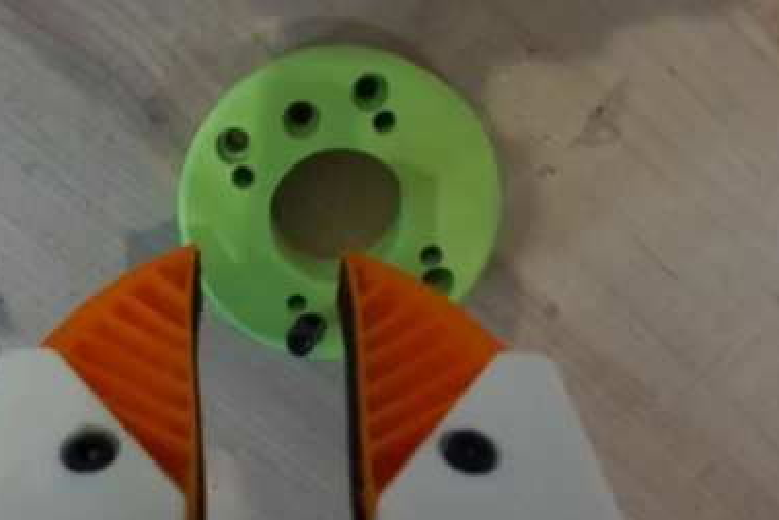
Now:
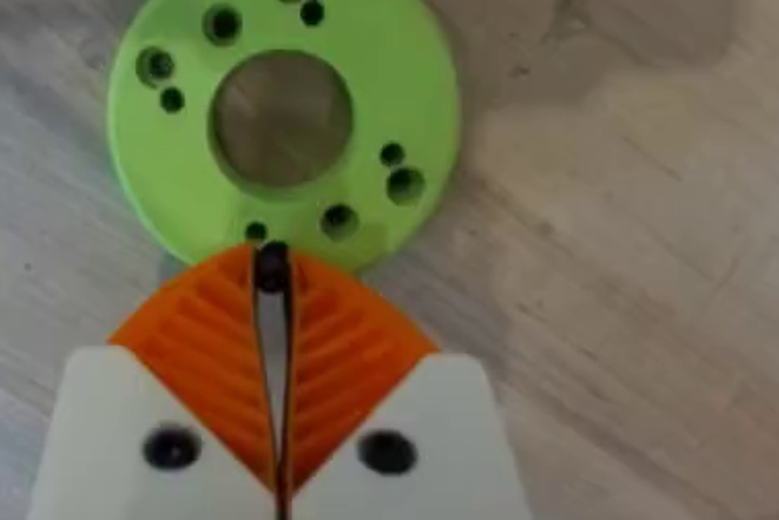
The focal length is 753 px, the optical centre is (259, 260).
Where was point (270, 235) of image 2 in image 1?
[308, 307]
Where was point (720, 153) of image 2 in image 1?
[718, 261]
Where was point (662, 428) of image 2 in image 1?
[632, 493]
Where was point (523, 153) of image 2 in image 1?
[540, 242]
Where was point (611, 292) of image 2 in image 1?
[603, 372]
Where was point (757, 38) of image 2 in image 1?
[766, 164]
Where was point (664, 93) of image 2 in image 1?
[676, 203]
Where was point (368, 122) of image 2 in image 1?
[407, 211]
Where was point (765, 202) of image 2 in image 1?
[752, 308]
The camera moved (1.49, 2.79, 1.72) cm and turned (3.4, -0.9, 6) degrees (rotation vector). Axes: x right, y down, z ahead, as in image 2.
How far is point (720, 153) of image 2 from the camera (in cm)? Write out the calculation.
Match in image 1: (718, 261)
Lens distortion: small
Without the rotation = (718, 261) rotated by (-3.4, 0.9, -6) degrees = (734, 257)
Parallax in y = 257 − 153 = 104 px
Pixels from centre = 257 − 260 = -3 px
Depth = (focal length × move down − pixels from centre × move ahead) / parallax = (753 × 2.79 − (-3) × 1.72) / 104 = (2100.87 − (-5.16)) / 104 = 2106.03 / 104 = 20.3 cm
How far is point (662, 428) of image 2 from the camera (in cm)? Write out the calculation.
Match in image 1: (632, 493)
Lens distortion: small
Without the rotation = (632, 493) rotated by (-3.4, 0.9, -6) degrees = (679, 503)
Parallax in y = 503 − 428 = 75 px
Pixels from centre = 503 − 260 = 243 px
Depth = (focal length × move down − pixels from centre × move ahead) / parallax = (753 × 2.79 − 243 × 1.72) / 75 = (2100.87 − 417.96) / 75 = 1682.91 / 75 = 22.4 cm
